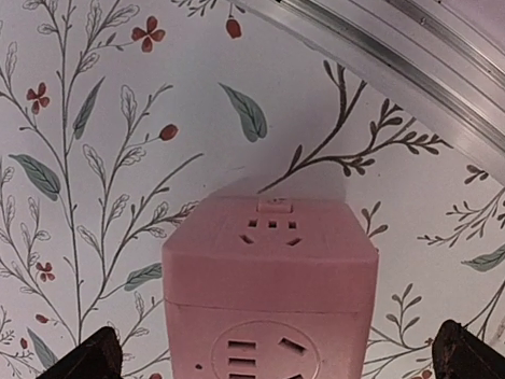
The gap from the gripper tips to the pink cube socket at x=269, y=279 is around 0.02 meters.
